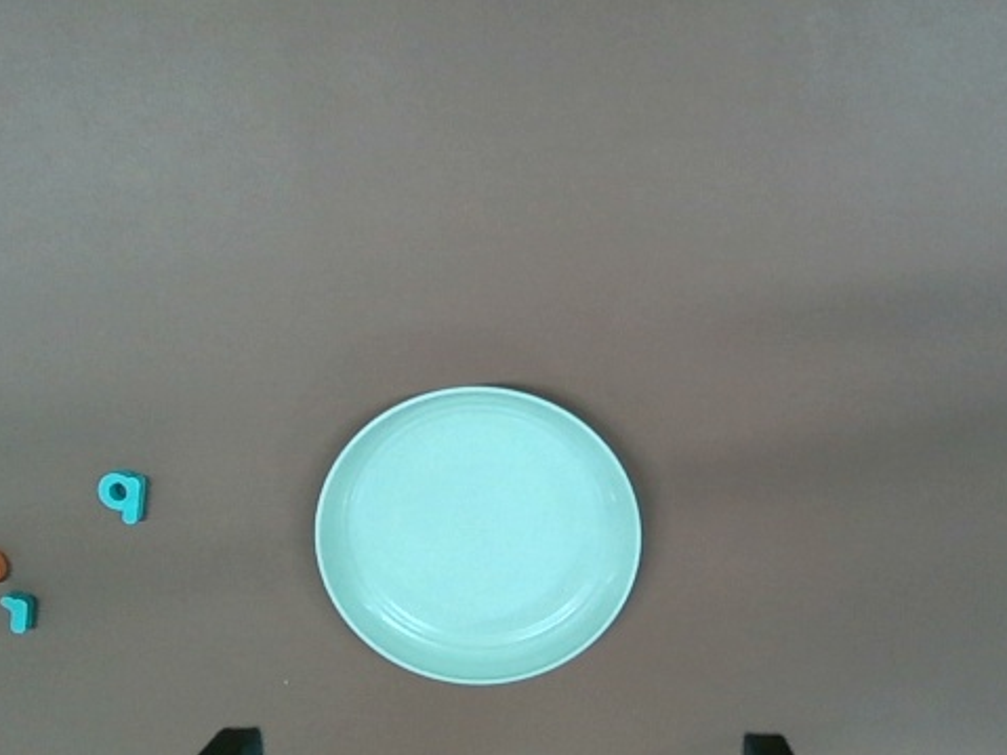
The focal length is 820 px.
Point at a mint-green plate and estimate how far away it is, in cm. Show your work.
Position in the image: (476, 535)
Edge pixels: (316, 535), (642, 535)
Size in pixels = 642 - 316 = 326 px
Physical size ≈ 19.9 cm
Depth = focal length * physical size / size in pixels = 820 * 19.9 / 326 = 50.1 cm
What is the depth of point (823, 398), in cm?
50.4
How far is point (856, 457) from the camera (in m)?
0.52
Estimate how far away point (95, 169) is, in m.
0.45
